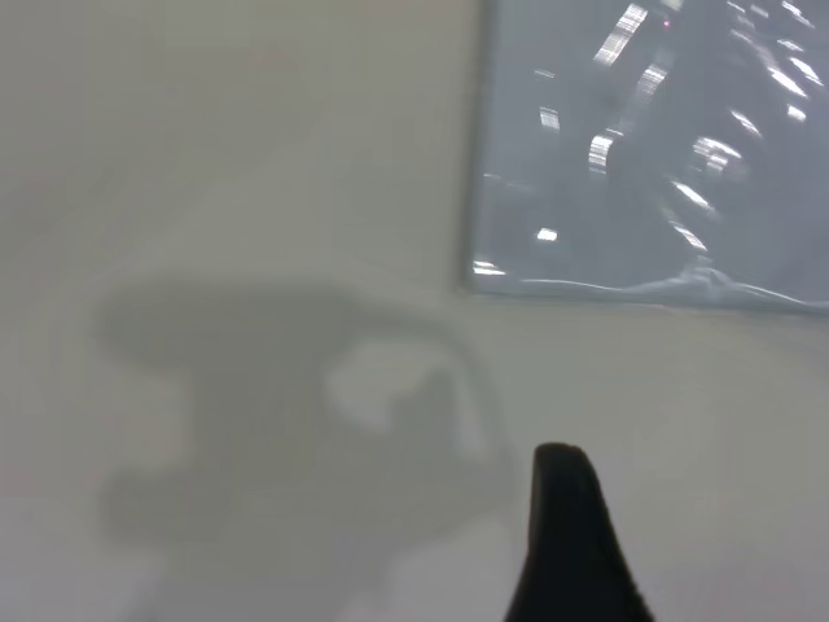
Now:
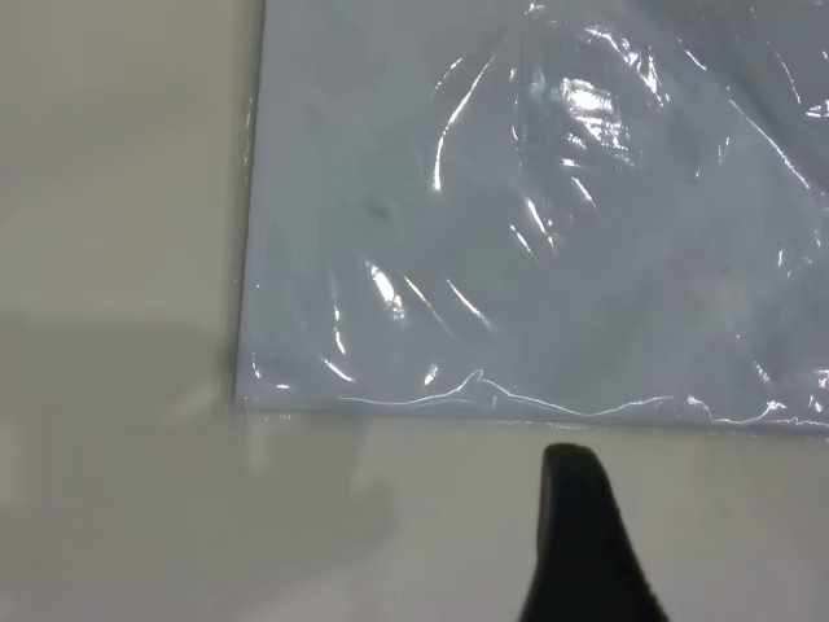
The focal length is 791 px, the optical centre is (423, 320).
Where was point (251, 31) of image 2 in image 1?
out of view
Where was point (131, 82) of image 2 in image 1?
[320, 32]
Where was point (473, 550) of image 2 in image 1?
[667, 473]
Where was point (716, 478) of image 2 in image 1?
out of view
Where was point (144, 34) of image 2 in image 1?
out of view
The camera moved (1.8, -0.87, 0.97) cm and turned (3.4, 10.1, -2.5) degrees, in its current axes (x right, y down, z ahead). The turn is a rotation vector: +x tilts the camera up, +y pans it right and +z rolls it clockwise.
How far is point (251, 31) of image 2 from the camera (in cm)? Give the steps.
Match in image 1: out of view, so can't triangulate
Depth ≈ 31.4 cm
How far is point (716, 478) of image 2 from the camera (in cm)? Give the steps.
Match in image 1: out of view, so can't triangulate
Depth ≈ 37.0 cm
